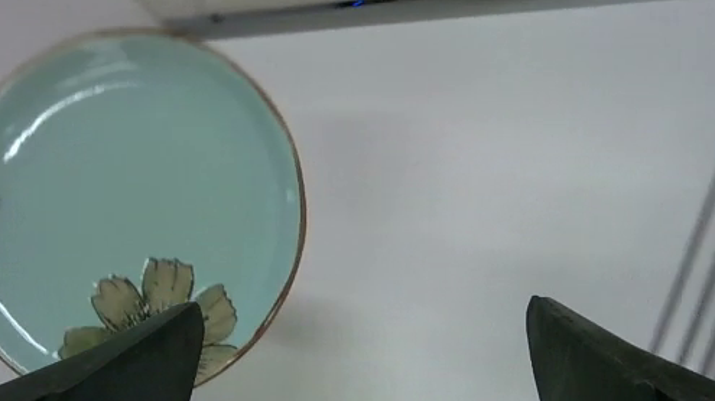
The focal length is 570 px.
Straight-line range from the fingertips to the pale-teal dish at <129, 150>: 7.7 in.
